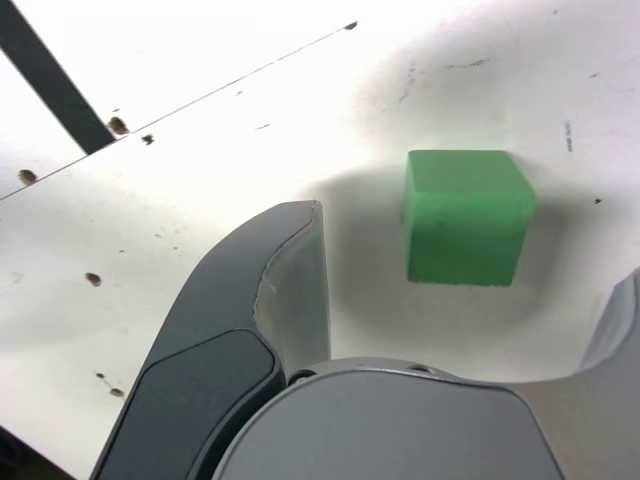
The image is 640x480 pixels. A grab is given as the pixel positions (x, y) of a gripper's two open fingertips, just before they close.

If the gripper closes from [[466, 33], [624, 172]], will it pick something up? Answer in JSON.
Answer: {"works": false, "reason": "misses"}

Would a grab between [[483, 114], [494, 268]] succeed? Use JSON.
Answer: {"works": true}

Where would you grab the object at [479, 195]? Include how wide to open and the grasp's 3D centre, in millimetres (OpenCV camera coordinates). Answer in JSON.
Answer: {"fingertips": [[370, 204], [542, 197]], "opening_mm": 68, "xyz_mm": [56, -16, 161]}

